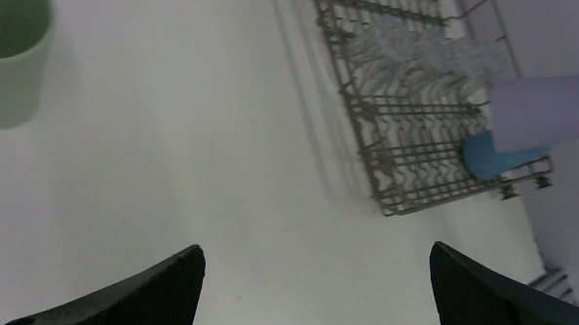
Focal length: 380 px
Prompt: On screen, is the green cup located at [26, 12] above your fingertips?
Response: Yes.

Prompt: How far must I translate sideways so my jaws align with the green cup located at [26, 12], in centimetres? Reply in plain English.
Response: For the fingers to line up with the green cup located at [26, 12], the hand should shift 19.9 cm to the left.

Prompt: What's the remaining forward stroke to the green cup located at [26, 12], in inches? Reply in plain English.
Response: The forward distance from the fingertips along the approach axis to the green cup located at [26, 12] is 7.4 in.

